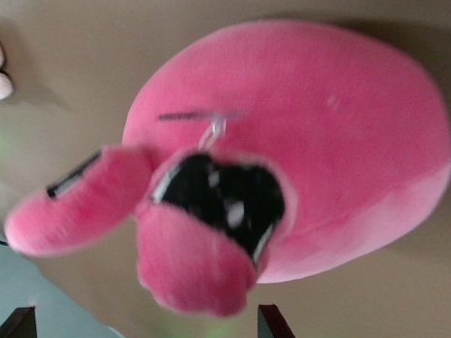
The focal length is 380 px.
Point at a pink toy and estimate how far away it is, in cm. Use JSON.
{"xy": [330, 161], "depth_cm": 15.7}
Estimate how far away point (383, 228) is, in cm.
17.4
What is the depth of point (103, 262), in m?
0.684
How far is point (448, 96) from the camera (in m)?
0.206
